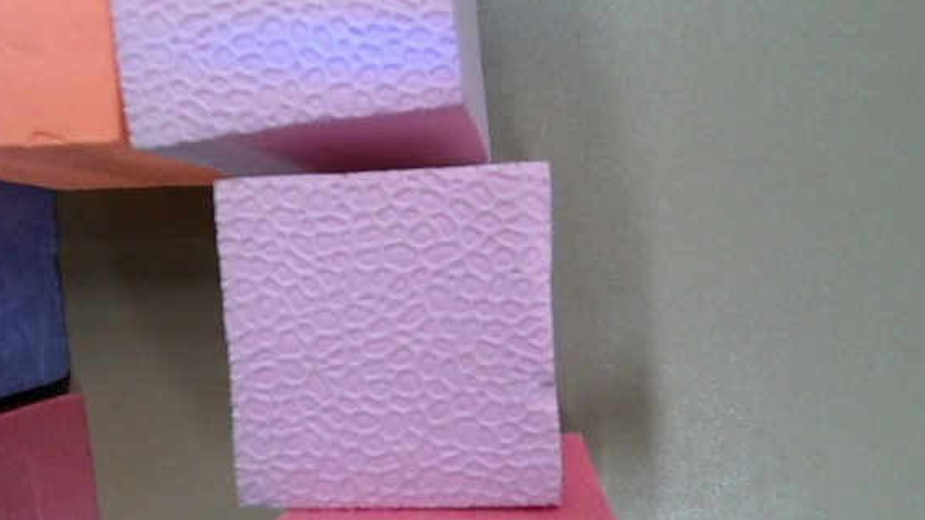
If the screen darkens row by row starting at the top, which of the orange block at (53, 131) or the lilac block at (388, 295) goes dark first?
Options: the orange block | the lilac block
the orange block
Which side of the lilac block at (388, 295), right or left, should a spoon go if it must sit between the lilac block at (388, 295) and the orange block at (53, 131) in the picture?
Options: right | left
left
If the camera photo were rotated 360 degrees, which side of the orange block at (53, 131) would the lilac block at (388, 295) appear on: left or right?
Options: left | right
right
